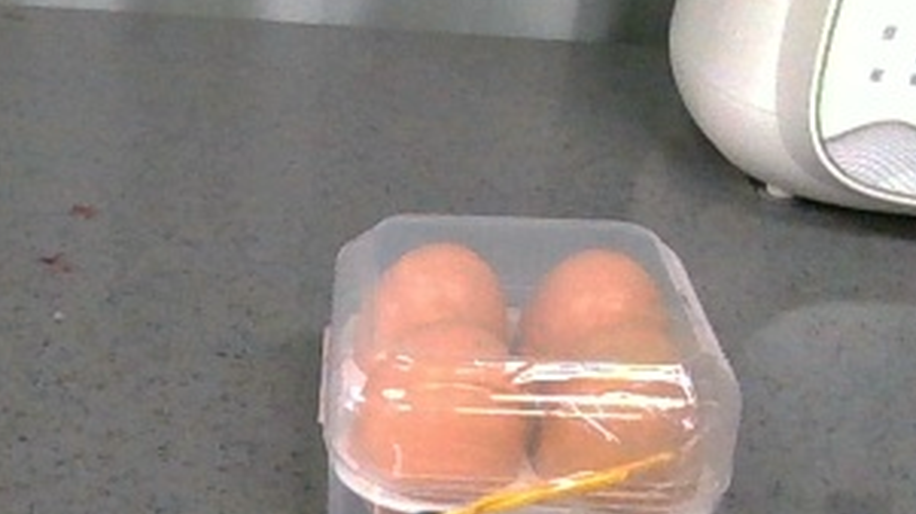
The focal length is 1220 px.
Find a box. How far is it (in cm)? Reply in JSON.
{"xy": [531, 387], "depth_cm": 28.6}
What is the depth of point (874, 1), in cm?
44.5
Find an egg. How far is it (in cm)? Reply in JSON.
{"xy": [597, 293], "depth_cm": 31.9}
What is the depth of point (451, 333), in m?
0.294
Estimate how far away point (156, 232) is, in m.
0.472
